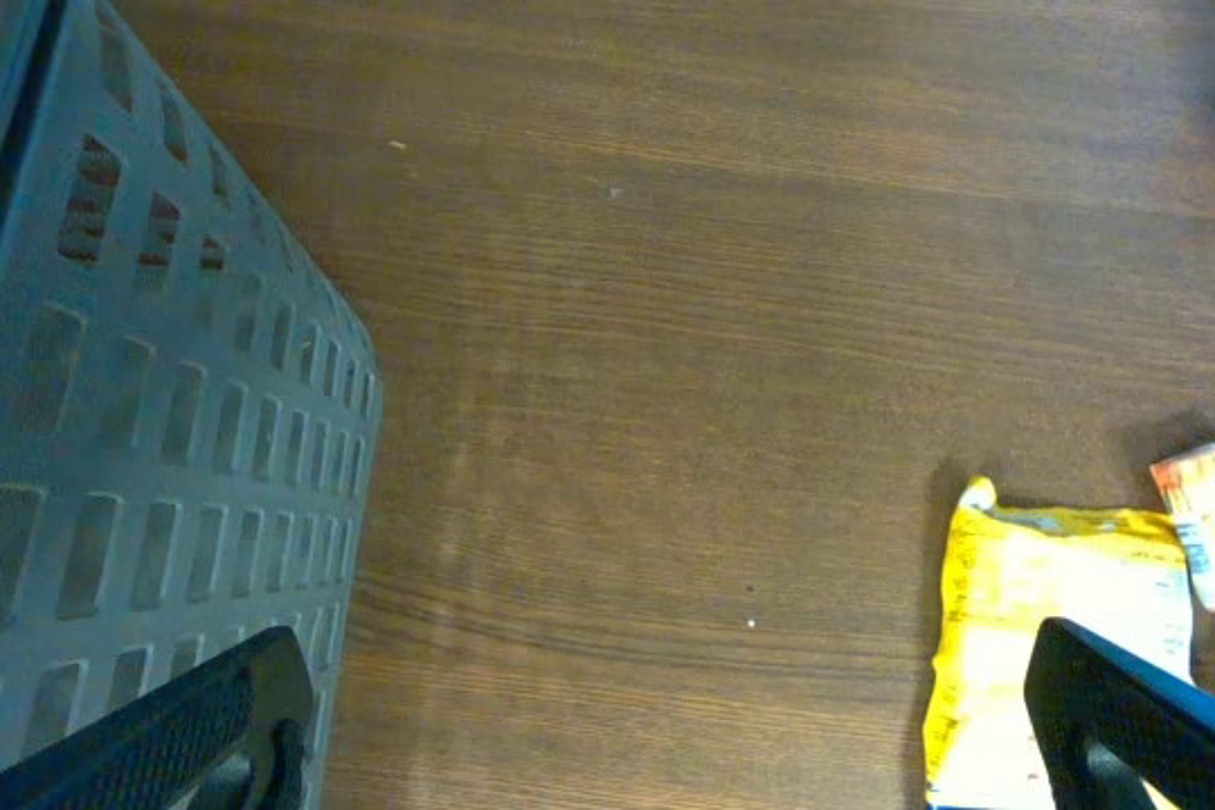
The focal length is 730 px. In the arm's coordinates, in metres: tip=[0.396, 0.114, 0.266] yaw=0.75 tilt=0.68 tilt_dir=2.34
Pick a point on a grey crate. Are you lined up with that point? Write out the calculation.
Grey crate: pixel (167, 401)
Going straight down, the gripper lands at: (677, 599)
Error right in the image ≈ -0.136 m
Error up in the image ≈ 0.055 m
Image right, in the arm's axes = (cos(yaw), sin(yaw)) = (cos(0.75), sin(0.75)) = (0.732, 0.682)
Image up, in the arm's axes = (-sin(yaw), cos(yaw)) = (-0.682, 0.732)
Move = error right × image right + error up × image up = -0.136 × (0.732, 0.682) + 0.055 × (-0.682, 0.732) = (-0.137, -0.052) m
Target = tip + move = (0.396, 0.114) + (-0.137, -0.052) = (0.259, 0.062) m
Length of the move = √((-0.137)² + (-0.052)²) = 0.147 m
Lined up (within 0.02 m)? 0.147 ≥ 0.02, so no
